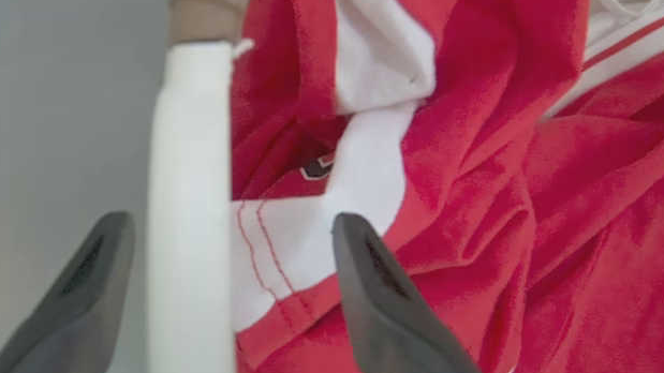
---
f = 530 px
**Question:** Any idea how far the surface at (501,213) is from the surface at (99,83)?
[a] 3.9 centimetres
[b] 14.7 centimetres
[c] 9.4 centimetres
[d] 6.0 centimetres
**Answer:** b

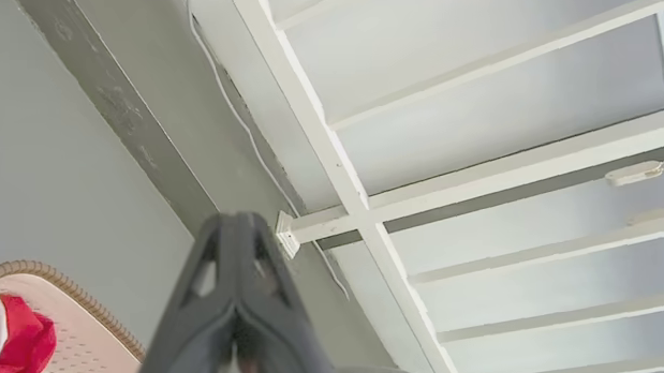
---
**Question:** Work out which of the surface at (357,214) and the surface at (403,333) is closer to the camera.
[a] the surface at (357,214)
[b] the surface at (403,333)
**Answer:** a

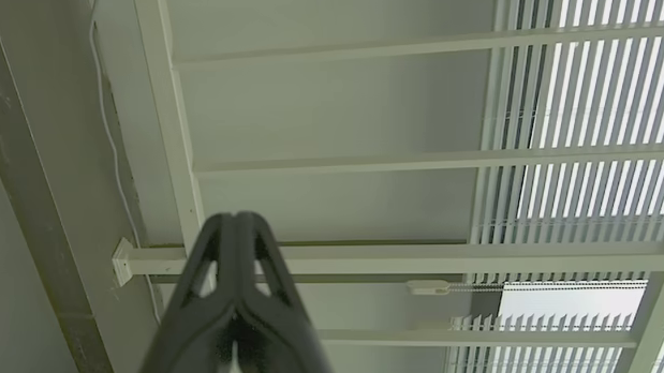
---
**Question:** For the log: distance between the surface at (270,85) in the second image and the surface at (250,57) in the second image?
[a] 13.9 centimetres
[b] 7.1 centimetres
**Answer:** b

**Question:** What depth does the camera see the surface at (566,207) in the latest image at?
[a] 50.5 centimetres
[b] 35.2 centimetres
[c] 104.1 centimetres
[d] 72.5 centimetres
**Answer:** c

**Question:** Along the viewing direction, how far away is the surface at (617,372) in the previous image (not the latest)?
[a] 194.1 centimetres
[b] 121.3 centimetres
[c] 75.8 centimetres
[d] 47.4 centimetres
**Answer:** b

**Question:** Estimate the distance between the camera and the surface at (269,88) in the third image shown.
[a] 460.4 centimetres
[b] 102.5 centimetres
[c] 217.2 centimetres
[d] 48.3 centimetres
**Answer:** b

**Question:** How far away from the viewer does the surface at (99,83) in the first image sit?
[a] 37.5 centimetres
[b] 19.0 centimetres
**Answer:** b

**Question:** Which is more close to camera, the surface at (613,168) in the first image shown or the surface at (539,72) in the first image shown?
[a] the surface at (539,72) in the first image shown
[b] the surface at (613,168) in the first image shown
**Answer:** a

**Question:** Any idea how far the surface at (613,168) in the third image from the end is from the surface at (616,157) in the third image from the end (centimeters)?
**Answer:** 0.5 centimetres

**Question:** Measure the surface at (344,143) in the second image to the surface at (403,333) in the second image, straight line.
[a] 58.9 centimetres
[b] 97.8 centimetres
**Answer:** a

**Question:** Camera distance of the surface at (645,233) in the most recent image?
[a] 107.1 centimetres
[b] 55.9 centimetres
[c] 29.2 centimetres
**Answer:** a

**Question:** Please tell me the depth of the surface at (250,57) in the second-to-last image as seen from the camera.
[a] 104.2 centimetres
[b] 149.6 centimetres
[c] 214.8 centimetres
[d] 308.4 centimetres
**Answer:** a

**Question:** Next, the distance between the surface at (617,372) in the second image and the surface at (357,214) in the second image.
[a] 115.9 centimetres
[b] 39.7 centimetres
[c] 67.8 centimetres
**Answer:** c

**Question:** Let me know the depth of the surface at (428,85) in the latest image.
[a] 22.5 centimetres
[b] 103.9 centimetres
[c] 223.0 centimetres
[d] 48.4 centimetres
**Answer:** b

